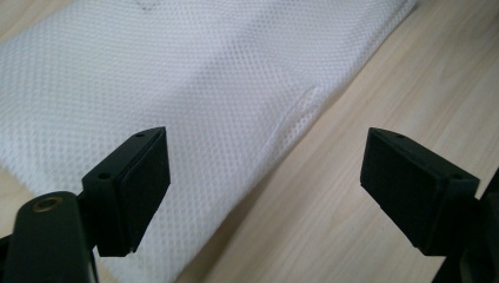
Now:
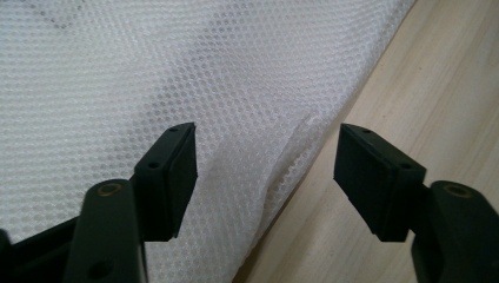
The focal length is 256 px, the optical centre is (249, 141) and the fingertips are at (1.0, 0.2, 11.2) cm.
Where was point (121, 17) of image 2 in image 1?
[192, 8]
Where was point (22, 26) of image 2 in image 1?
[117, 8]
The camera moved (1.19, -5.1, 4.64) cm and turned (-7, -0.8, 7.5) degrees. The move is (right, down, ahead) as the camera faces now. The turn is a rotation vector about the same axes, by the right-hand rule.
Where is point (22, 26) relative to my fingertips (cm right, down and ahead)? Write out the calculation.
Match in image 1: (117, 8)
Lens distortion: small
With the camera's turn undone = (117, 8) rotated by (7, 0.8, -7.5) degrees = (93, -13)
Parallax in x = 93 - 22 = 71 px
Pixels from centre = 93 - 249 = -156 px
Depth = (focal length * move right - pixels from centre * move ahead) / parallax = (256 * 1.19 - (-156) * 4.64) / 71 = (304.64 - (-723.84)) / 71 = 1028.48 / 71 = 14.5 cm
Right of the camera = (x - centre x) * depth / focal length = (22 - 249) * 14.5 / 256 = -12.9 cm
Down from the camera = (y - centre y) * depth / focal length = (26 - 141) * 14.5 / 256 = -6.5 cm
From the fingertips = (right, down, depth) - fingertips = (-12.9, -6.5, 14.5) - (1.0, 0.2, 11.2) = (-13.9, -6.7, 3.3) cm
Between the fingers? no
